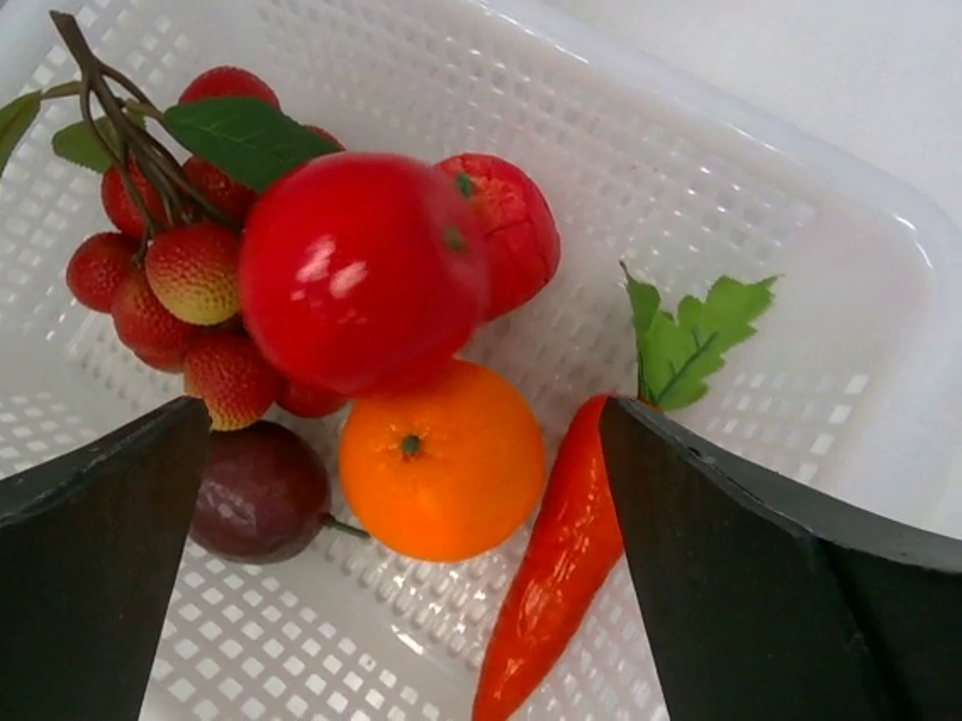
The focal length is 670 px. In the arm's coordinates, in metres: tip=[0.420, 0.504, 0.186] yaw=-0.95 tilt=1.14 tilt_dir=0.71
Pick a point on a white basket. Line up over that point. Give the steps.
White basket: pixel (382, 43)
Spot straight below the gripper: (444, 438)
Error right in the picture ≈ -0.025 m
Error up in the picture ≈ 0.158 m
Picture right, in the arm's axes = (cos(yaw), sin(yaw)) = (cos(-0.95), sin(-0.95)) = (0.582, -0.813)
Picture up, in the arm's axes = (-sin(yaw), cos(yaw)) = (0.813, 0.582)
Move = error right × picture right + error up × picture up = -0.025 × (0.582, -0.813) + 0.158 × (0.813, 0.582) = (0.114, 0.112) m
Target = tip + move = (0.420, 0.504) + (0.114, 0.112) = (0.534, 0.616) m
Distance to move = √(0.114² + 0.112²) = 0.160 m
Lined up already (within 0.02 m)? 0.160 ≥ 0.02, so no
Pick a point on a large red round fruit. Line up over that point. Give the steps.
Large red round fruit: pixel (363, 279)
Spot straight below the gripper: (444, 438)
Error right in the picture ≈ -0.014 m
Error up in the picture ≈ 0.038 m
Picture right, in the arm's axes = (cos(yaw), sin(yaw)) = (cos(-0.95), sin(-0.95)) = (0.582, -0.813)
Picture up, in the arm's axes = (-sin(yaw), cos(yaw)) = (0.813, 0.582)
Move = error right × picture right + error up × picture up = -0.014 × (0.582, -0.813) + 0.038 × (0.813, 0.582) = (0.023, 0.033) m
Target = tip + move = (0.420, 0.504) + (0.023, 0.033) = (0.443, 0.537) m
Distance to move = √(0.023² + 0.033²) = 0.040 m
Lined up already (within 0.02 m)? 0.040 ≥ 0.02, so no
